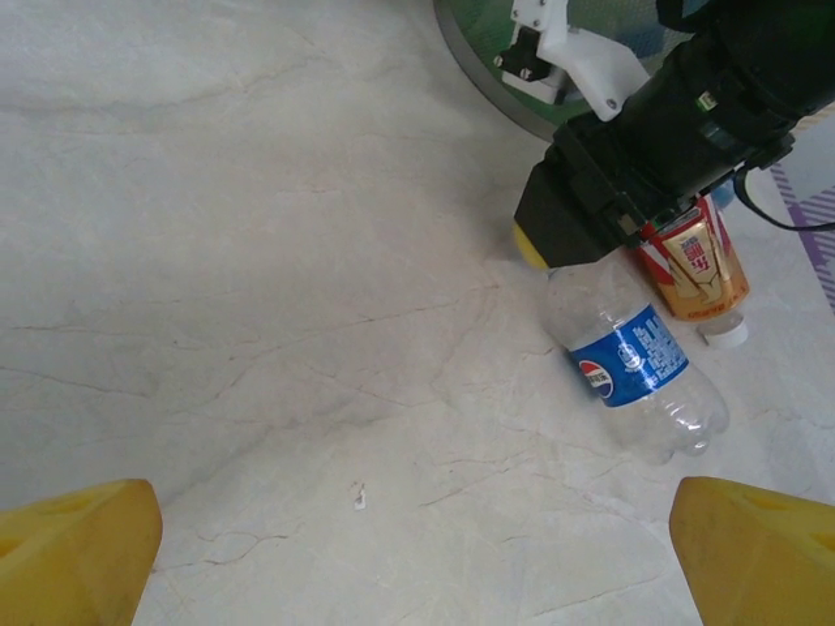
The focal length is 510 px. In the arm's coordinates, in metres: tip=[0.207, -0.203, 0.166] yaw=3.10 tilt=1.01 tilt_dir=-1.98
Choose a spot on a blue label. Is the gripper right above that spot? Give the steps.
Blue label: pixel (639, 357)
Spot straight below the gripper: (231, 541)
Error right in the image: about 0.199 m
Error up in the image: about 0.097 m
Image right, in the arm's axes = (cos(yaw), sin(yaw)) = (cos(3.10), sin(3.10)) = (-0.999, 0.042)
Image up, in the arm's axes = (-sin(yaw), cos(yaw)) = (-0.042, -0.999)
Move = error right * image right + error up * image up = 0.199 * (-0.999, 0.042) + 0.097 * (-0.042, -0.999) = (-0.203, -0.089) m
New position = tip + move = (0.207, -0.203) + (-0.203, -0.089) = (0.004, -0.292) m
Length of the move = sqrt((-0.203)^2 + (-0.089)^2) = 0.222 m
Lined up (within 0.02 m)? 0.222 >= 0.02, so no
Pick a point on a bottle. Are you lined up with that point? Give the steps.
Bottle: pixel (668, 410)
Spot straight below the gripper: (231, 541)
Error right in the image: about 0.222 m
Error up in the image: about 0.071 m
Image right, in the arm's axes = (cos(yaw), sin(yaw)) = (cos(3.10), sin(3.10)) = (-0.999, 0.042)
Image up, in the arm's axes = (-sin(yaw), cos(yaw)) = (-0.042, -0.999)
Move = error right * image right + error up * image up = 0.222 * (-0.999, 0.042) + 0.071 * (-0.042, -0.999) = (-0.225, -0.062) m
New position = tip + move = (0.207, -0.203) + (-0.225, -0.062) = (-0.018, -0.265) m
Length of the move = sqrt((-0.225)^2 + (-0.062)^2) = 0.233 m
Lined up (within 0.02 m)? 0.233 >= 0.02, so no
